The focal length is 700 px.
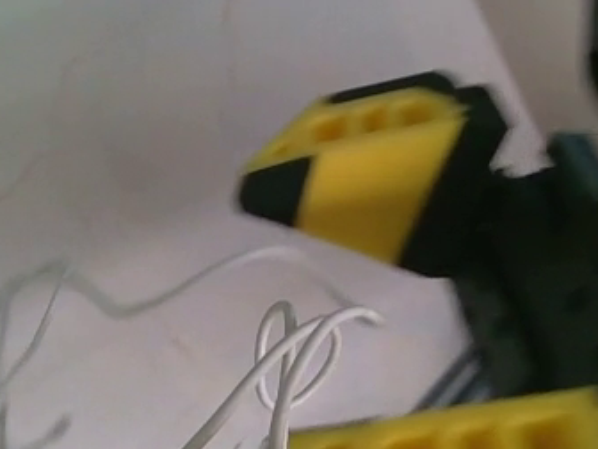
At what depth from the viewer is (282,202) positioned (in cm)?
19.6

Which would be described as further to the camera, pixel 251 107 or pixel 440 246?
pixel 251 107

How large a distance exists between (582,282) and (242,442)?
22.0cm

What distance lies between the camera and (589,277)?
0.171m

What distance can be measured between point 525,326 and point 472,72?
0.434 m

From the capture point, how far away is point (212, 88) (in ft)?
1.287

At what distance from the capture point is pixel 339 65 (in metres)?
0.474

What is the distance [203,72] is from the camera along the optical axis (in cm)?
39.1

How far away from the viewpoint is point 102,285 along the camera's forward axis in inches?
12.48

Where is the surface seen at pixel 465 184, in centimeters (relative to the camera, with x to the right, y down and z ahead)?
(4.8, -1.1, 20.4)

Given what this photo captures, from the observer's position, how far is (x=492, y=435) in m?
0.127

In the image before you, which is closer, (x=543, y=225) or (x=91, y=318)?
(x=543, y=225)

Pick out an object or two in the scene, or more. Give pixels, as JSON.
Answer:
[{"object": "whitish cable", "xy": [298, 342]}]

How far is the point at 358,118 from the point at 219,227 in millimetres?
187

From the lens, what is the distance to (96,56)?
1.137 ft

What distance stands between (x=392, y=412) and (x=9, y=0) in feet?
1.010

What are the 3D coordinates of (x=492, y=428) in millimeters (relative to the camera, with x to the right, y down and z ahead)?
(35, 37, 128)
